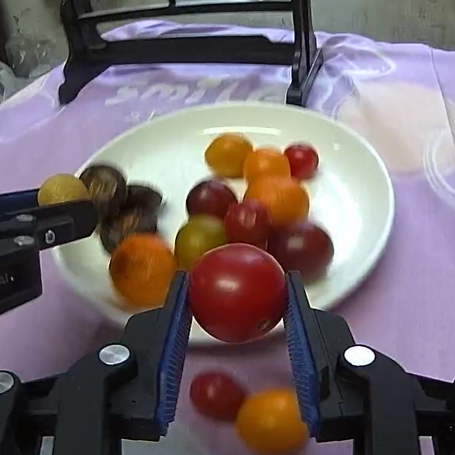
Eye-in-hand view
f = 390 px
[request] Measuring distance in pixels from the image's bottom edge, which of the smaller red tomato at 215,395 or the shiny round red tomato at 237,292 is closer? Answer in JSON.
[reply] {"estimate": "the smaller red tomato"}
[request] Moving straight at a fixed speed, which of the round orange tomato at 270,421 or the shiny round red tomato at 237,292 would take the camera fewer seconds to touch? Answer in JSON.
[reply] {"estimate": "the shiny round red tomato"}
